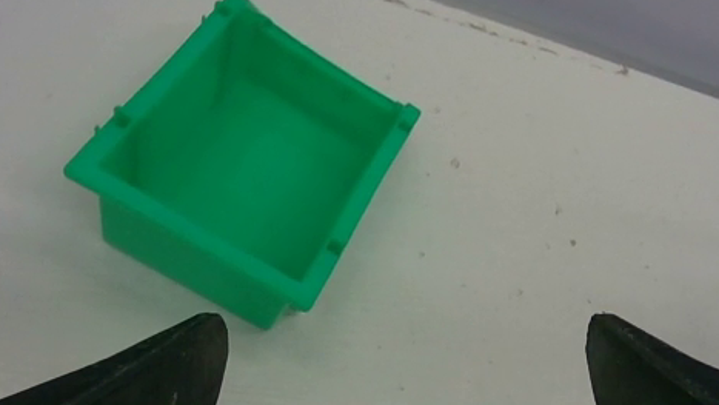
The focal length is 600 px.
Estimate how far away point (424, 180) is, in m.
0.43
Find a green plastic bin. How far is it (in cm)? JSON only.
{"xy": [236, 173], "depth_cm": 37.3}
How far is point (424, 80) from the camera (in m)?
0.47
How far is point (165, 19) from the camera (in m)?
0.40
